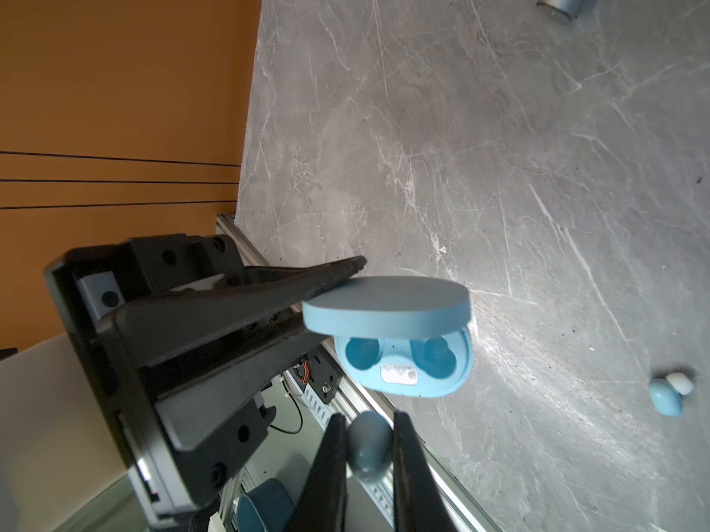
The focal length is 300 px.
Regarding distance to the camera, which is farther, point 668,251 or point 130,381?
point 668,251

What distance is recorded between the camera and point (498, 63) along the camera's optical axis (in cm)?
22.6

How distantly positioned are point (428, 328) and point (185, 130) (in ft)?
1.870

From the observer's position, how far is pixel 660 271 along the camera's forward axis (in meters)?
0.182

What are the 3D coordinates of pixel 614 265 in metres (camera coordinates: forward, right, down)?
(0.197, 0.181, -0.001)

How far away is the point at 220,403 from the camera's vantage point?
4.10 inches

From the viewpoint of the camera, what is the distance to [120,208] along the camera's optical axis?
1.674ft

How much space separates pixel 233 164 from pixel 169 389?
1.858 ft

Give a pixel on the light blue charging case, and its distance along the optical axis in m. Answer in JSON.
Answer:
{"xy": [404, 368], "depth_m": 0.122}

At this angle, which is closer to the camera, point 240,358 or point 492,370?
point 240,358

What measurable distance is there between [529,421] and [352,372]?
21.8 cm

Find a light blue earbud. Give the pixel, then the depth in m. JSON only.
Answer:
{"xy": [370, 447], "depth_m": 0.088}

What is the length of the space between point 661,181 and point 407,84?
0.214 metres

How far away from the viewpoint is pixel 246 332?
11.4cm

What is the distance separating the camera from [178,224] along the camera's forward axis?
0.587m

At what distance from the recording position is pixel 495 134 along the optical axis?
0.236m

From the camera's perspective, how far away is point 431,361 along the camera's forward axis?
121 millimetres

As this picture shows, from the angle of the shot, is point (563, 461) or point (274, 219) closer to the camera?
point (563, 461)

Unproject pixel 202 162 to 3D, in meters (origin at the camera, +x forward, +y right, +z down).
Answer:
(0.556, -0.276, -0.178)
